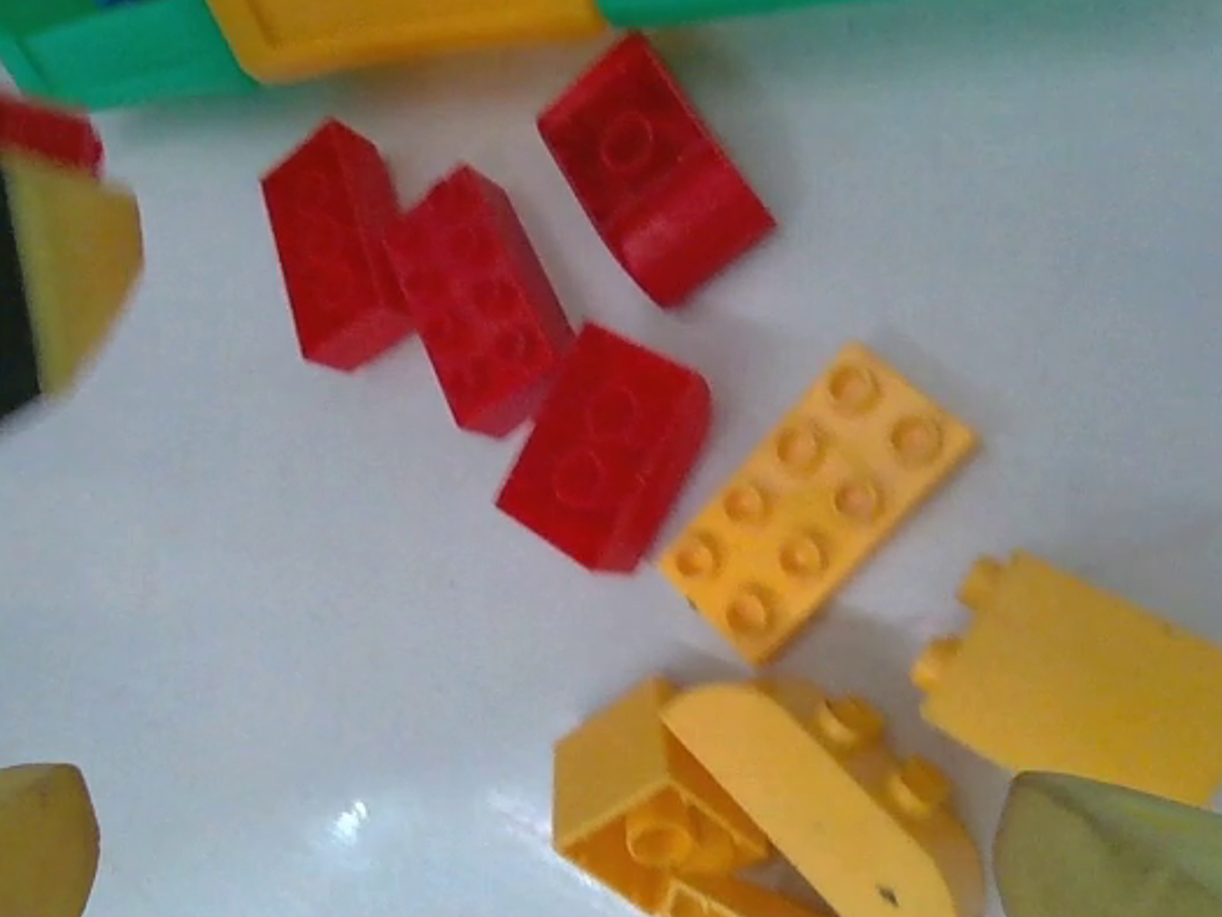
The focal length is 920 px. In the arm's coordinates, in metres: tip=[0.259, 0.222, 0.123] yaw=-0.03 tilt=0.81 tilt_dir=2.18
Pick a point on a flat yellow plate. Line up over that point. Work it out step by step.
Flat yellow plate: pixel (818, 499)
Going straight down, the gripper lands at: (783, 736)
Offset right in the picture ~ 0.002 m
Offset up in the picture ~ 0.045 m
Picture right, in the arm's axes = (cos(yaw), sin(yaw)) = (cos(-0.03), sin(-0.03)) = (1.000, -0.030)
Picture up, in the arm's axes = (-sin(yaw), cos(yaw)) = (0.030, 1.000)
Move = offset right * picture right + offset up * picture up = 0.002 * (1.000, -0.030) + 0.045 * (0.030, 1.000) = (0.003, 0.045) m
Goal = tip + move = (0.259, 0.222) + (0.003, 0.045) = (0.262, 0.267) m
Distance to move = sqrt(0.003**2 + 0.045**2) = 0.045 m
Lined up before the move (within 0.02 m)? 0.045 >= 0.02, so no
